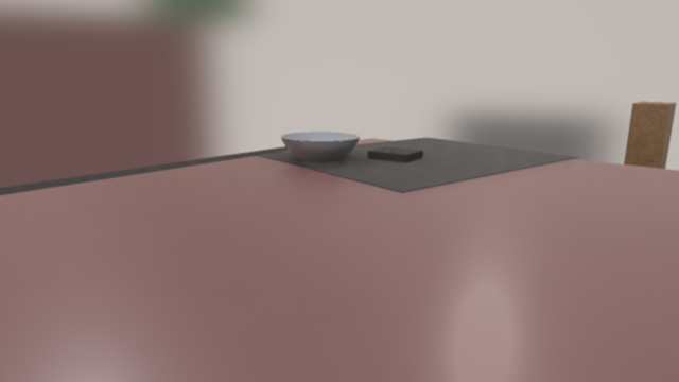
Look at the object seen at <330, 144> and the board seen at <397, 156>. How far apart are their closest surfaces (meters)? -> 0.027m
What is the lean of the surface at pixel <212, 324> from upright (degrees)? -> 90 deg
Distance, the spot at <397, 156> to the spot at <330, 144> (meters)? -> 0.130m
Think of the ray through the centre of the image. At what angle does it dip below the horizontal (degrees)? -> 13 deg
